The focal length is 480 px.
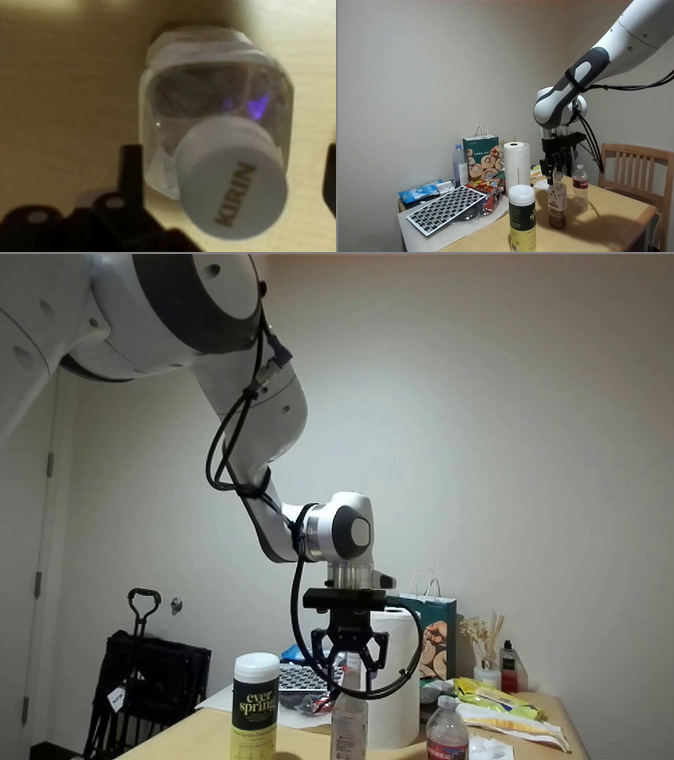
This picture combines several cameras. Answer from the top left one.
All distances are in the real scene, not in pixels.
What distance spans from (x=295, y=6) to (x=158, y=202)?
0.17 m

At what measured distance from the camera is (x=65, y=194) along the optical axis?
1.206 feet

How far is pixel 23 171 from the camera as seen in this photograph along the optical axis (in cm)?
36.2

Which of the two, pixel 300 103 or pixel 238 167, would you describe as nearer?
pixel 238 167

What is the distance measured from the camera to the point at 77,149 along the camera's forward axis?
35.7 cm

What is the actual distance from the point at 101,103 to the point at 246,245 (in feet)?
0.52

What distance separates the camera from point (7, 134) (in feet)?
1.16

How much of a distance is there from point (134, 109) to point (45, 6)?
9.4cm

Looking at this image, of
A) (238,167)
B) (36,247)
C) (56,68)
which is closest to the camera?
(36,247)

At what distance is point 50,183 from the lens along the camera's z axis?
0.36 m

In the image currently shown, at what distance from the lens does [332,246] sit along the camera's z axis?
15.10 inches

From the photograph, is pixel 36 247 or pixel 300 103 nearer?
pixel 36 247

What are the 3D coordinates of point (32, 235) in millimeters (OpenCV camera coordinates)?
(-30, 24, 107)

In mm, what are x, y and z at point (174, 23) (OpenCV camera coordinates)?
(4, -70, 331)

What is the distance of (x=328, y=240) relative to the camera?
38.2 cm

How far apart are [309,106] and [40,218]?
0.898 ft

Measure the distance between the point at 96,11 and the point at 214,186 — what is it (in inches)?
8.69

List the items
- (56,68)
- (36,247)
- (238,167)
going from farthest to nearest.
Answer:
(56,68) → (238,167) → (36,247)

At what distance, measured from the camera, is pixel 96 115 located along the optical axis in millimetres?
350

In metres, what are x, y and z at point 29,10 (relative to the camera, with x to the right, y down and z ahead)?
(-0.095, -0.079, 0.327)

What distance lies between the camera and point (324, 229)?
1.244ft

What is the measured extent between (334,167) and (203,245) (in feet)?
0.78
